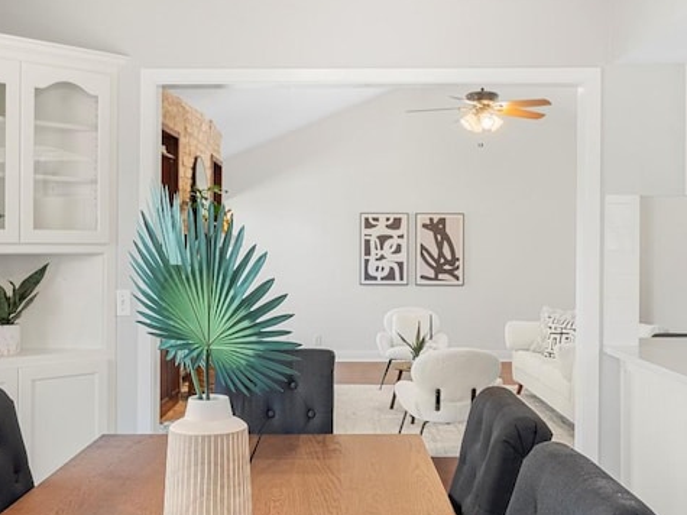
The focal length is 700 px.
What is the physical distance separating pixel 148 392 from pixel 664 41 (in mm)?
2616

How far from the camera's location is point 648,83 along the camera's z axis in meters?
3.12

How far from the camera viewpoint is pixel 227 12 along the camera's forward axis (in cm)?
314

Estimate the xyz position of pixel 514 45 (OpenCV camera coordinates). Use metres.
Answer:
(0.77, -0.95, 3.14)

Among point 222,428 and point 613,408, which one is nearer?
point 222,428

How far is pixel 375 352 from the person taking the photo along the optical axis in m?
8.76

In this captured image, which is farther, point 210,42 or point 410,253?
point 410,253

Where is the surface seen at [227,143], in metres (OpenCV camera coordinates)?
(-1.34, -1.32, 8.11)

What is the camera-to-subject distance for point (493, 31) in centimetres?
314

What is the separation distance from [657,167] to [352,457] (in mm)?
2012

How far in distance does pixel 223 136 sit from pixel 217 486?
6753 mm

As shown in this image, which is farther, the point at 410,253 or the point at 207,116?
the point at 410,253

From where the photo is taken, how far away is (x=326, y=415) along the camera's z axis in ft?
8.31

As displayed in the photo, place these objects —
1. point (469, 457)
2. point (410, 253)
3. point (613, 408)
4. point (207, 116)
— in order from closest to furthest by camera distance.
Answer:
point (469, 457) → point (613, 408) → point (207, 116) → point (410, 253)

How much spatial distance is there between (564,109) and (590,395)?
249 inches

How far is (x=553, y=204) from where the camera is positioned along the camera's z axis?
351 inches

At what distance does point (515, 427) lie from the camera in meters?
1.63

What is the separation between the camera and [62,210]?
3.03m

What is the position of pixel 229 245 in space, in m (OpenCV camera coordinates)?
(-0.21, -0.02, 1.28)

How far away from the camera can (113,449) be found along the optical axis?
2.08m

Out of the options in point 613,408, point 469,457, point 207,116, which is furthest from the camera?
point 207,116

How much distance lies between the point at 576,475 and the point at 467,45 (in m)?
2.35

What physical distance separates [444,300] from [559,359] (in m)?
3.40
